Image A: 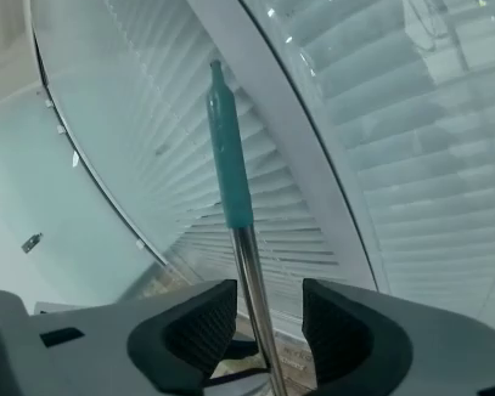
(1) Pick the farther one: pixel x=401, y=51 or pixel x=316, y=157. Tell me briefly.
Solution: Pixel x=316, y=157 is deeper.
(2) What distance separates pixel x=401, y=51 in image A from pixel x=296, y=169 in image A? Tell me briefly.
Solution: Looks like 11.3 cm.
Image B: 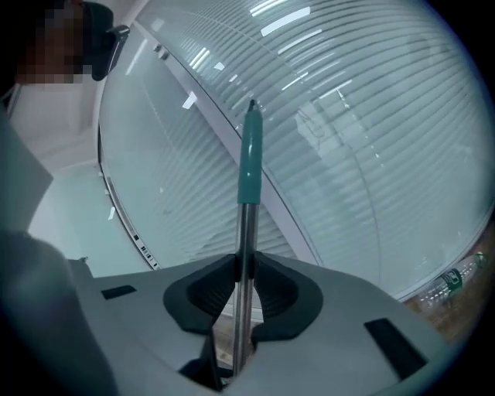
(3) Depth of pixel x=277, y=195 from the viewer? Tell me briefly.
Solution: Depth: 21.3 cm.
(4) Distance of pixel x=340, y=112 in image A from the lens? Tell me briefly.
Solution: Roughly 10.9 cm from the viewpoint.
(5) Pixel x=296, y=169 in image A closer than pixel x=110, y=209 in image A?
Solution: Yep
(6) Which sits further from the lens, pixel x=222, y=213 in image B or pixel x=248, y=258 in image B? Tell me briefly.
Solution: It's pixel x=222, y=213 in image B.
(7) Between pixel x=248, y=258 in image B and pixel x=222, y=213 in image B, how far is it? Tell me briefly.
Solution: My estimate is 19.4 cm.
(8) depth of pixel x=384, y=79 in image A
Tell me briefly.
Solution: Estimated at 8.1 cm.
